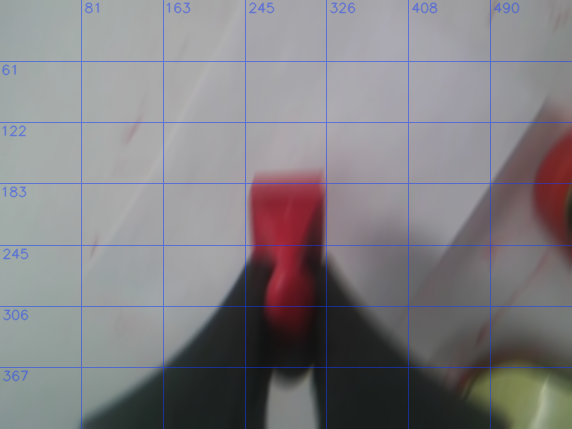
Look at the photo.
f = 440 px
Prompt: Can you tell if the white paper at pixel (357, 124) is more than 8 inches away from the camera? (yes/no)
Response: no

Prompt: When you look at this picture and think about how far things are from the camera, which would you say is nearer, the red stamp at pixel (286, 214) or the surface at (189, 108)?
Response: red stamp at pixel (286, 214)

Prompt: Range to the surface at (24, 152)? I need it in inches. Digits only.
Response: 6.2

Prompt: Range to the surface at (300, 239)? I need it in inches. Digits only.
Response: 4.3

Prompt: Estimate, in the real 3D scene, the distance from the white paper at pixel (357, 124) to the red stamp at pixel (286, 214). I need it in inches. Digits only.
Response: 2.2

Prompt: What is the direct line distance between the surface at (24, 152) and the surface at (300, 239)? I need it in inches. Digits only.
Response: 4.4

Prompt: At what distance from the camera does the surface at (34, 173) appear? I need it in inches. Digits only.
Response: 6.3

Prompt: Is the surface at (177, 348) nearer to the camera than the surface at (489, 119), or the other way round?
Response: surface at (489, 119)

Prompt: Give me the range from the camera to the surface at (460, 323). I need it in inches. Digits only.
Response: 6.6

